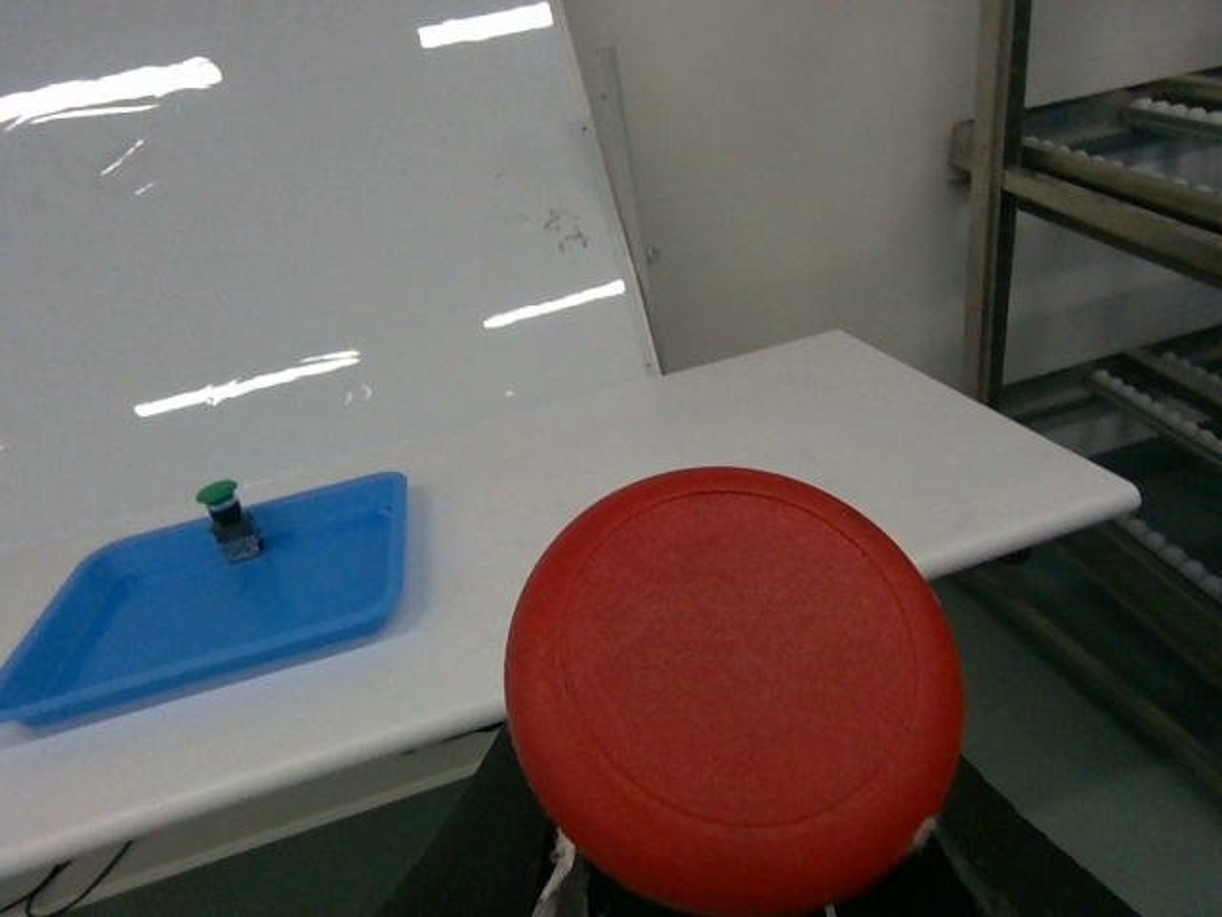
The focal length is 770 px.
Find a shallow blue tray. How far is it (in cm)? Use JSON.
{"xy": [155, 616], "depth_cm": 68.9}
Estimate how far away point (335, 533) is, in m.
0.77
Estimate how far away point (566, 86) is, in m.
0.96
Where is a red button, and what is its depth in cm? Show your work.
Location: (736, 692)
Edges: (506, 691), (961, 691)
Span in the image = 961 − 506 = 455 px
Real span ≈ 3.9 cm
Depth = focal length × real span ÷ span in the image = 770 × 3.9 ÷ 455 = 6.6 cm
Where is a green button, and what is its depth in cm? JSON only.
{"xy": [218, 491], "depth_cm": 71.8}
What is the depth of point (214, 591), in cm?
70.8
